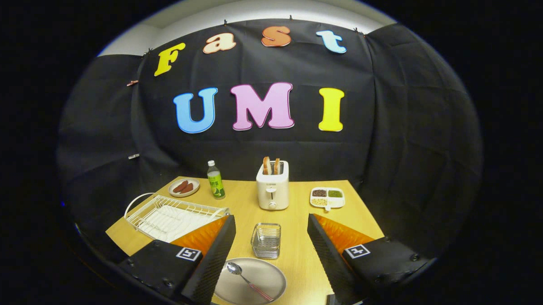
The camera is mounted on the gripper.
Q: How far away from the viewer does the toaster at (273, 188) sit?
A: 51.2 centimeters
Q: Find the depth of the table at (304, 262).
A: 28.5 centimeters
Q: Give an estimate of the distance between the divided tray at (327, 198) and the small dish at (184, 187).
A: 75.6 centimeters
Q: Is the gap between the camera and the basket at (266, 240) smaller than 50 centimeters? (Y/N)
A: Y
Q: Given the bottle at (215, 180) and the small dish at (184, 187), return the one farther from the camera.
A: the small dish
